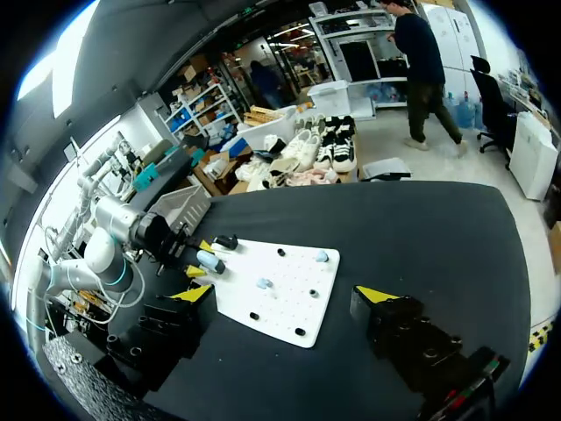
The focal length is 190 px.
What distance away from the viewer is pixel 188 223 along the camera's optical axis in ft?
1.664

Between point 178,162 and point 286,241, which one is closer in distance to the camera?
point 286,241

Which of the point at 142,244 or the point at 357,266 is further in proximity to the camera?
the point at 142,244

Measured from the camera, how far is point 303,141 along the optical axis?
37.76 inches

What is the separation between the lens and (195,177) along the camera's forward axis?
4.916 feet

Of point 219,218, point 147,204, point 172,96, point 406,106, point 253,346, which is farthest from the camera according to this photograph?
point 172,96

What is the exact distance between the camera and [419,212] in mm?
267

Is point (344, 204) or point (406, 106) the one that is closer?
point (344, 204)

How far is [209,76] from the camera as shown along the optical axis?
2486mm

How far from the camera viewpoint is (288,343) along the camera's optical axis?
222mm

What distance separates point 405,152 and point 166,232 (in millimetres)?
2013

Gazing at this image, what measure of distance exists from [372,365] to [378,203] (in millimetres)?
279

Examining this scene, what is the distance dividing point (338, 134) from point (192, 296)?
3.322 feet

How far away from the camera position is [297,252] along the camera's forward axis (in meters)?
0.315

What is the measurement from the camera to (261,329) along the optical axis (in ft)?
0.800

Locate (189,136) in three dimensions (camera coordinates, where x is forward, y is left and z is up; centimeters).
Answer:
(352.0, 216.4, 191.9)

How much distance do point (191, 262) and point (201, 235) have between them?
9.3cm

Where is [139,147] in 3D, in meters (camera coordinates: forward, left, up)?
(3.213, 3.508, 1.759)

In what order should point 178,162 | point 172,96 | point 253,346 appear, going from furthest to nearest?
point 172,96 > point 178,162 > point 253,346

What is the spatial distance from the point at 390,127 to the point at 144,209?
2796mm

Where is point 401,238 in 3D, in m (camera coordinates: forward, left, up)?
(0.256, -0.190, -0.029)

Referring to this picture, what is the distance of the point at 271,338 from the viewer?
0.235 metres

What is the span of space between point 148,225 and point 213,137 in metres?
3.724
